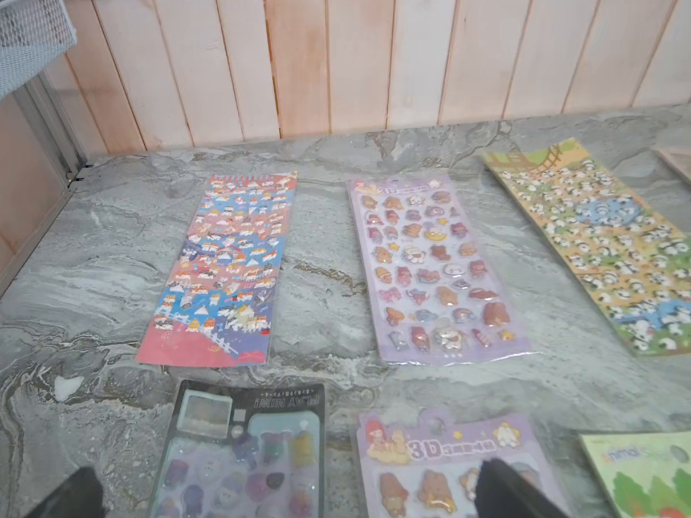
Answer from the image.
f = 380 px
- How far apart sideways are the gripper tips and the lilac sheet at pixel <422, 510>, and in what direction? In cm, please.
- About 6.6 centimeters right.
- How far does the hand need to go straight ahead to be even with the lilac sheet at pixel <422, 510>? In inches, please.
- Around 2.2 inches to go.
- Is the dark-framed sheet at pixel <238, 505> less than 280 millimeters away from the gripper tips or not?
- Yes.
